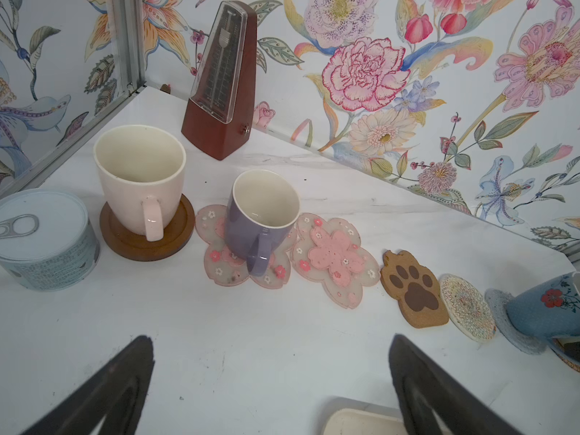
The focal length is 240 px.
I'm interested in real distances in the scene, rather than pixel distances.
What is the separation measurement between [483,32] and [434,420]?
568mm

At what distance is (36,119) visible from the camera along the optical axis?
1.047ft

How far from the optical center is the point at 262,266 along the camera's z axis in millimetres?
266

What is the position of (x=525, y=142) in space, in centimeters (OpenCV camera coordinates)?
(50.4, -15.2, 56.2)

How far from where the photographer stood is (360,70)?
47.9 cm

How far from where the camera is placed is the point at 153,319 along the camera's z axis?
0.25 m

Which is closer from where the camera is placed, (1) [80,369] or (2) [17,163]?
(1) [80,369]

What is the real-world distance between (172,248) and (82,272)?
0.294 feet

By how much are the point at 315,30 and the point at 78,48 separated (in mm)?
393

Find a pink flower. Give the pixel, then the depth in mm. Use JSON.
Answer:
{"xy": [212, 256], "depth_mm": 315}

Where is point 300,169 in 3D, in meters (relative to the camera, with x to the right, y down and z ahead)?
(0.019, -0.092, 0.496)

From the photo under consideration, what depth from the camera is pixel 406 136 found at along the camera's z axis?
0.57m

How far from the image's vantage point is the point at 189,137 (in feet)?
1.37

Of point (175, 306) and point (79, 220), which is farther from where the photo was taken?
point (175, 306)

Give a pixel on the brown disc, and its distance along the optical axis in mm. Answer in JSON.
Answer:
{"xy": [122, 244], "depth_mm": 269}

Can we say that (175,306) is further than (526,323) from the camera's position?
No

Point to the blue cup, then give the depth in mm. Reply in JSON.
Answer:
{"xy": [551, 312], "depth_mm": 405}

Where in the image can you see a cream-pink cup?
(137,180)

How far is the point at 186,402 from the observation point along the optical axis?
0.739 ft

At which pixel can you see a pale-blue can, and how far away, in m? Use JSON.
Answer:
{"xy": [36, 240], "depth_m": 0.196}

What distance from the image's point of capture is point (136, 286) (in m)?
0.26

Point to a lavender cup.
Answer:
[262, 222]

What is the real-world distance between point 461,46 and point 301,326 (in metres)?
0.52
